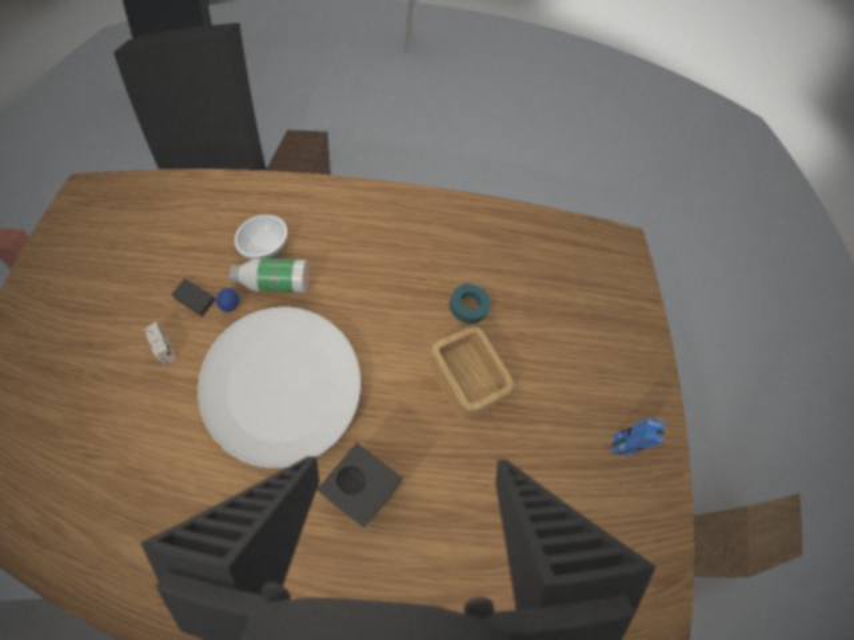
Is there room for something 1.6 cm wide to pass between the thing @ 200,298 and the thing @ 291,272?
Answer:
yep
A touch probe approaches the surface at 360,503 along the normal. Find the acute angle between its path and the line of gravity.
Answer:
0°
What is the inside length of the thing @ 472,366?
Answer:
8.7 cm
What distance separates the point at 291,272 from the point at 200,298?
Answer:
15.7 cm
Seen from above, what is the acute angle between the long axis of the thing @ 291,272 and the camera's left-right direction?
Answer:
0°
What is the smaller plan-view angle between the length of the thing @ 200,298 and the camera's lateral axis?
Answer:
26°
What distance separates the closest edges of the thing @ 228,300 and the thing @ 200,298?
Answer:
1.2 cm
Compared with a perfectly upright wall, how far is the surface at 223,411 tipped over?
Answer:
64°
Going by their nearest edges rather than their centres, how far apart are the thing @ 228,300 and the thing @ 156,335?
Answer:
9.5 cm
